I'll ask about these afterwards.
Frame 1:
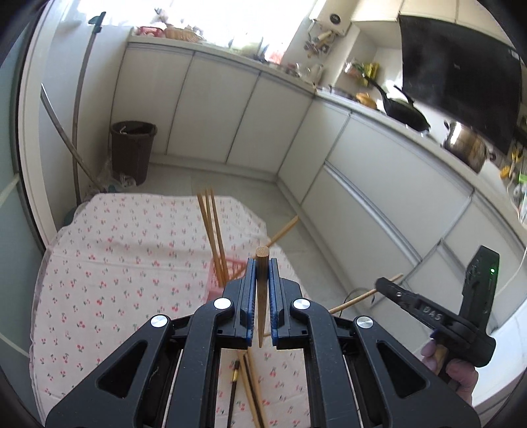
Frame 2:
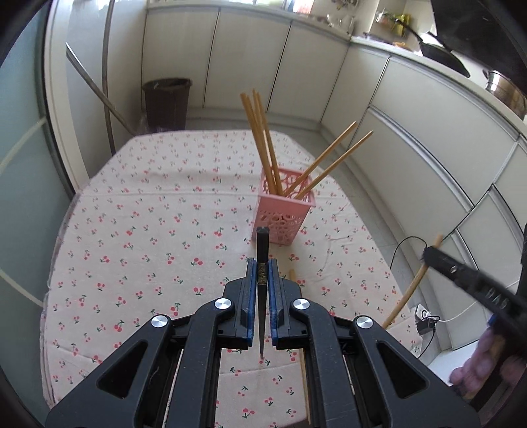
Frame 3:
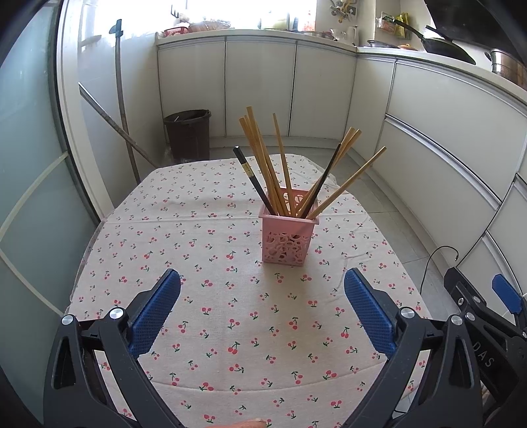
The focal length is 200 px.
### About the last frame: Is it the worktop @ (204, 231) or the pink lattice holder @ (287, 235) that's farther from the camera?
the worktop

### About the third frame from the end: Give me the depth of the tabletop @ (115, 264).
approximately 332 millimeters

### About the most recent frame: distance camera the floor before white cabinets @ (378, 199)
approximately 943 millimeters

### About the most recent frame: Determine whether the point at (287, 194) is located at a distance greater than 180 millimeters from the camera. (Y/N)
Y

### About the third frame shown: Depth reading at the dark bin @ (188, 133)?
approximately 890 millimeters

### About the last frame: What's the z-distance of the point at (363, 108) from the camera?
approximately 984 millimeters

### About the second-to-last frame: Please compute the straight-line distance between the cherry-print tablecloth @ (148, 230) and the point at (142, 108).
approximately 1055 millimeters

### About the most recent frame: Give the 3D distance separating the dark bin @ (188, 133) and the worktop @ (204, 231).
approximately 720 millimeters

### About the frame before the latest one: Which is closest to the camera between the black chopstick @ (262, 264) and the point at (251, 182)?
the black chopstick @ (262, 264)

